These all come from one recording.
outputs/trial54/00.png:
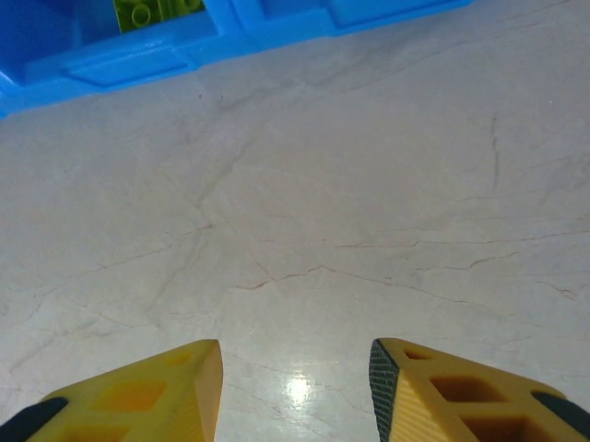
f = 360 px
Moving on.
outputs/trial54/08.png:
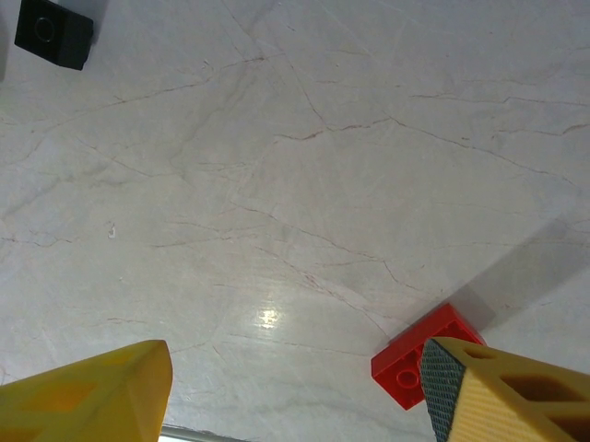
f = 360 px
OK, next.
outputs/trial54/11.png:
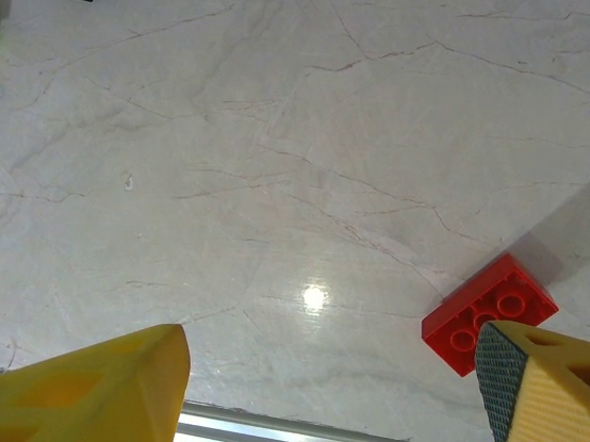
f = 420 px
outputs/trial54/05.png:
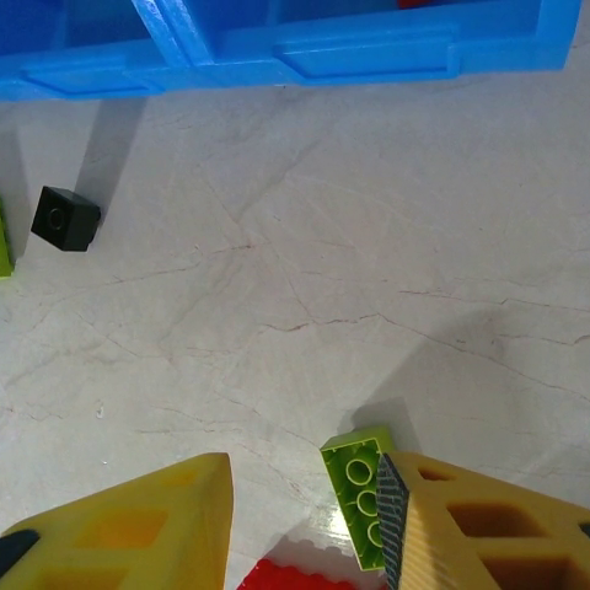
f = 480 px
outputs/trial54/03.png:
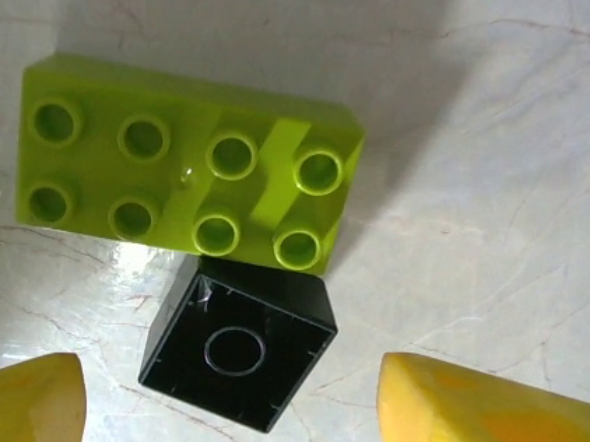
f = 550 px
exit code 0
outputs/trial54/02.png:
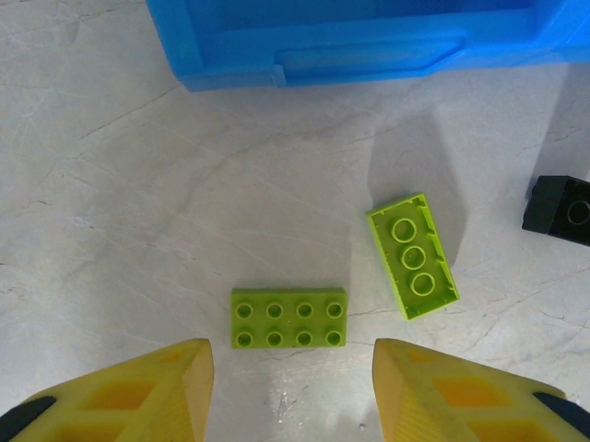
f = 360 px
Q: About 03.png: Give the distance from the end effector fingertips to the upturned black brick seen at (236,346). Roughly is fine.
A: approx. 2 centimeters
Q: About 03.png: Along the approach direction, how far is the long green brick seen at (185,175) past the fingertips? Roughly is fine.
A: approx. 3 centimeters
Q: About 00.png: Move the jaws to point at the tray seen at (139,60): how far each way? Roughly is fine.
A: left: 9 centimeters, up: 7 centimeters
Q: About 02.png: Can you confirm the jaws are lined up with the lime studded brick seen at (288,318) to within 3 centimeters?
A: no
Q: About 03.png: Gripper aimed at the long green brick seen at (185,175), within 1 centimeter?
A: no
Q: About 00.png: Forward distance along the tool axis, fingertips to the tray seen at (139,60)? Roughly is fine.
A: approx. 15 centimeters
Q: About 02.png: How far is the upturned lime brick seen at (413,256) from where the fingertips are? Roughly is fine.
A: approx. 12 centimeters
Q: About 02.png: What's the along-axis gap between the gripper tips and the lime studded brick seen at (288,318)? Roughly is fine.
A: approx. 9 centimeters
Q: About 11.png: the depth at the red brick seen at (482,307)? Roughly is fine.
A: approx. 22 centimeters
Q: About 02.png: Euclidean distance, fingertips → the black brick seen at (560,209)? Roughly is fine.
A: approx. 17 centimeters
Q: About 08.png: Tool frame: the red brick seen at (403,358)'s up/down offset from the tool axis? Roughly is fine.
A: down: 10 centimeters
